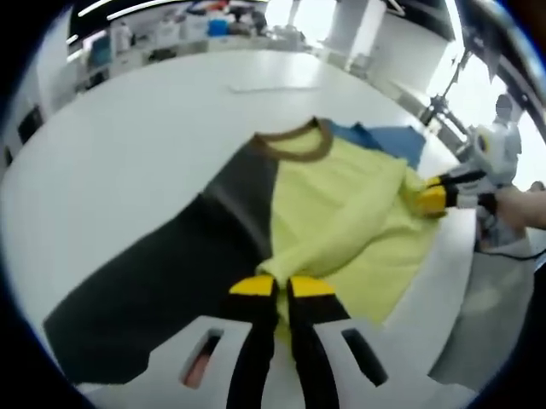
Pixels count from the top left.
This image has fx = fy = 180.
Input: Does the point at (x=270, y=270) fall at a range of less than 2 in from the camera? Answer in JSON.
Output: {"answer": false}
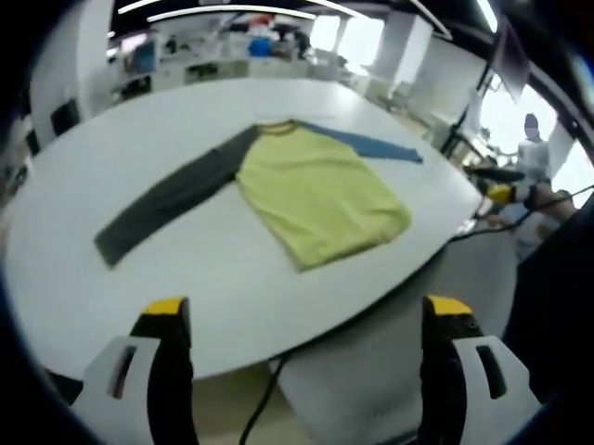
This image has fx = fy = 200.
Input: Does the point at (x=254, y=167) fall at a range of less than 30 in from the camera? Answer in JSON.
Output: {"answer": true}
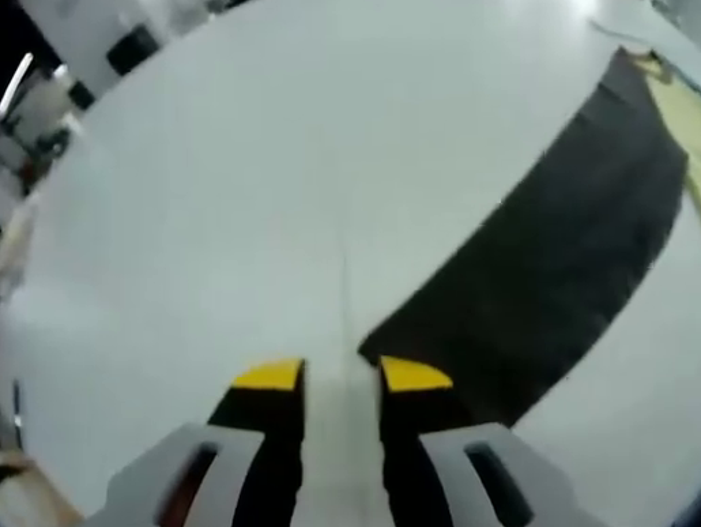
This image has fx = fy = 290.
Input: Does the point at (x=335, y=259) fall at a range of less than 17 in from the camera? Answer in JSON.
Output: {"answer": true}
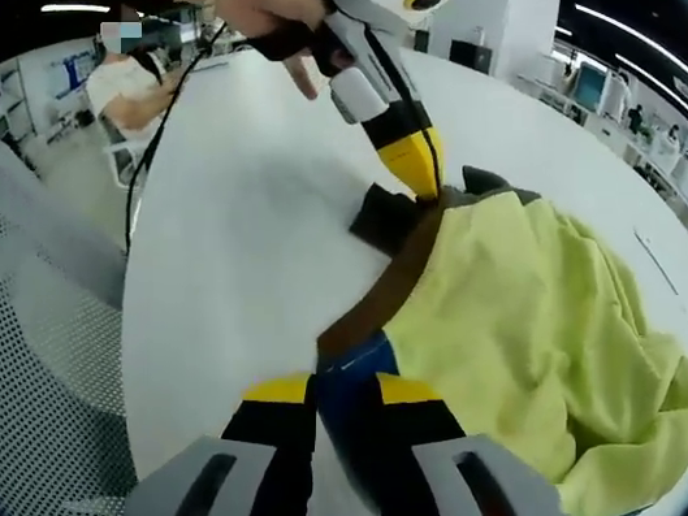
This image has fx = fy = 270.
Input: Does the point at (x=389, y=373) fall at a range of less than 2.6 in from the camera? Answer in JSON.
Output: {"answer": false}
